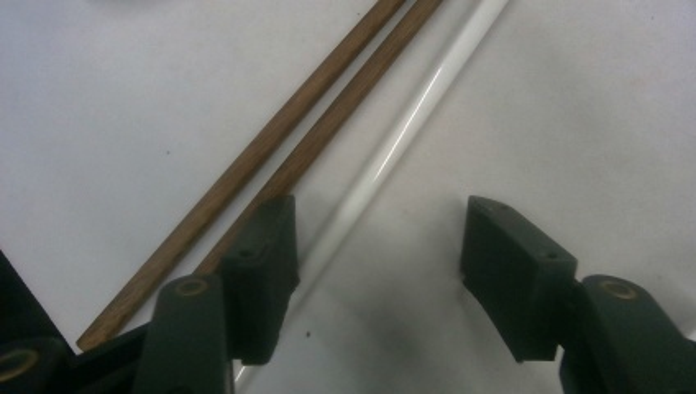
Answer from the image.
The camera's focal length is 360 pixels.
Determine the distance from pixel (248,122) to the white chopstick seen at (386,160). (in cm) 4.5 cm
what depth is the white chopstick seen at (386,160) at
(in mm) 110 mm
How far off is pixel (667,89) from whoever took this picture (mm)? 108 mm
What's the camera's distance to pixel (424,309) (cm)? 10.8 cm
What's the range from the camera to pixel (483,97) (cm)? 11.0 cm
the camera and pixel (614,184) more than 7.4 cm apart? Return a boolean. True
